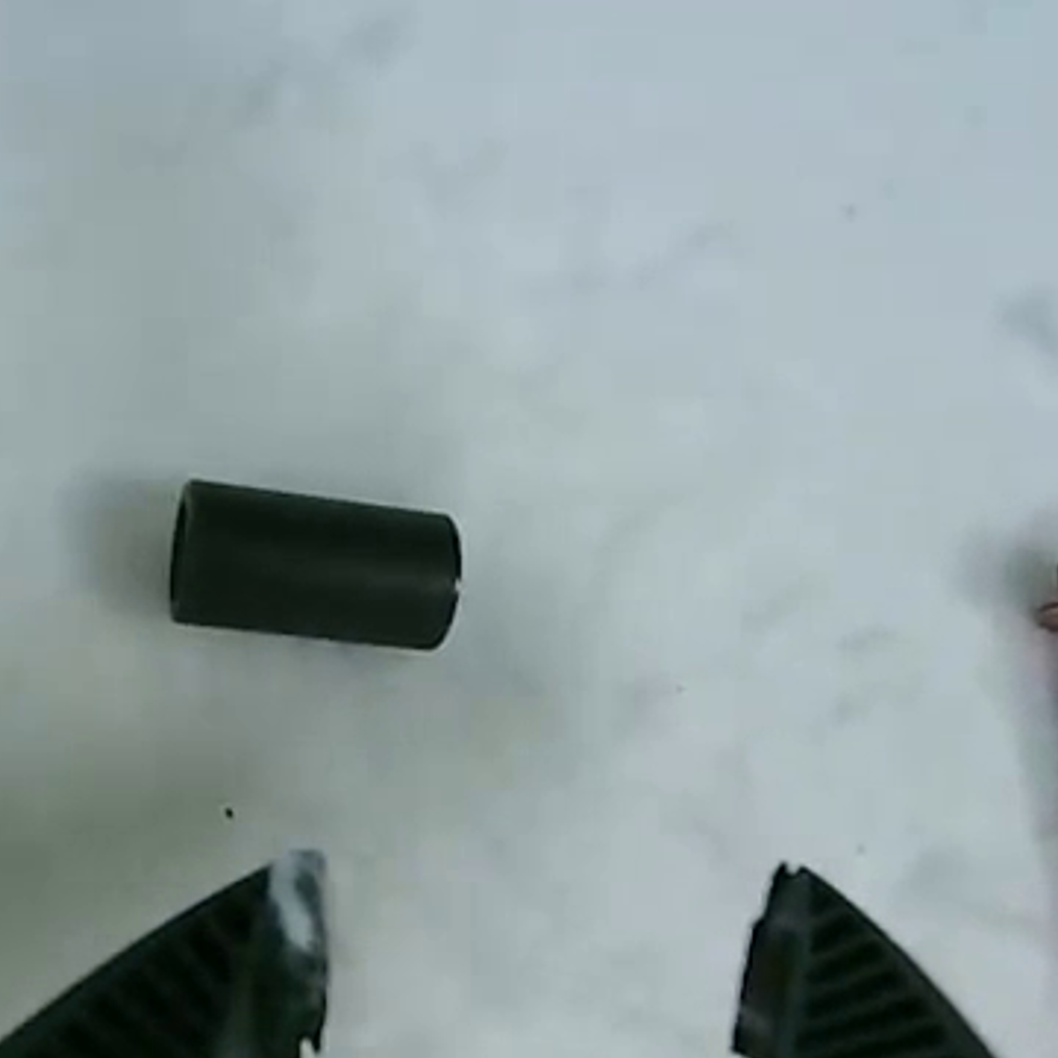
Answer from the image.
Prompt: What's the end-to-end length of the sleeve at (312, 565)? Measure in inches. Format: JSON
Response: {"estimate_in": 1.4}

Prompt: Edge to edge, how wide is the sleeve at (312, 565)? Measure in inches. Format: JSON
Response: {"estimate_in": 0.7}

